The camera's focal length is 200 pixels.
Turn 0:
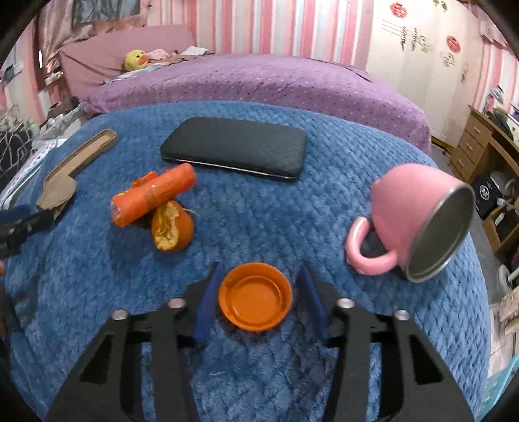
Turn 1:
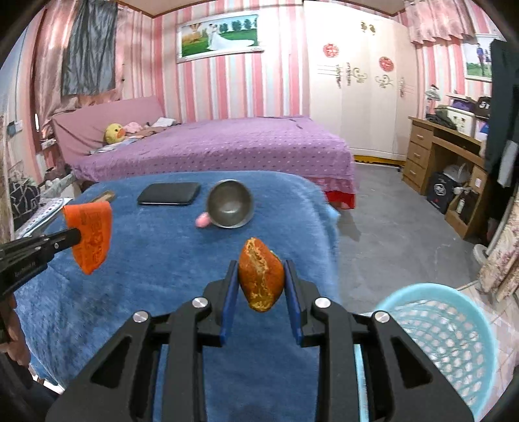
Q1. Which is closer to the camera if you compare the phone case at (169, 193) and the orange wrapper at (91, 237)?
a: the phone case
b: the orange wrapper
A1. b

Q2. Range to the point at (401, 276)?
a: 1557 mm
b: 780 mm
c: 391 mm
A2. b

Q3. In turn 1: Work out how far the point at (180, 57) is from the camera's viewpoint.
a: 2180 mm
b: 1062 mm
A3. a

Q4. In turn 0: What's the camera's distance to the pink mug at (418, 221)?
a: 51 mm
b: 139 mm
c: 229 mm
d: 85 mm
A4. d

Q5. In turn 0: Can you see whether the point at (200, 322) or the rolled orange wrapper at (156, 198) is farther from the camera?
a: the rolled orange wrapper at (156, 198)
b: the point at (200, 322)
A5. a

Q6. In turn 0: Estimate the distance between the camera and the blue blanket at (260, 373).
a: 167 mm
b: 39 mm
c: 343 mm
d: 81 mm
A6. d

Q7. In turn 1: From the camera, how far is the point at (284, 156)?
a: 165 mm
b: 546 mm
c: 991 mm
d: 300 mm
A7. c

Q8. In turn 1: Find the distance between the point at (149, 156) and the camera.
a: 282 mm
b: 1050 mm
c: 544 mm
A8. b

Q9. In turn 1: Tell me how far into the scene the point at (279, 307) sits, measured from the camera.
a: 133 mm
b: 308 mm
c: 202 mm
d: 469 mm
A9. c

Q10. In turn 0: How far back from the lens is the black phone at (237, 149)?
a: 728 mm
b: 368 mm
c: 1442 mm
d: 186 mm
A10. d

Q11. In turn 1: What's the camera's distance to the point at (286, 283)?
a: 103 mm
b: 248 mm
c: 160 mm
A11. a

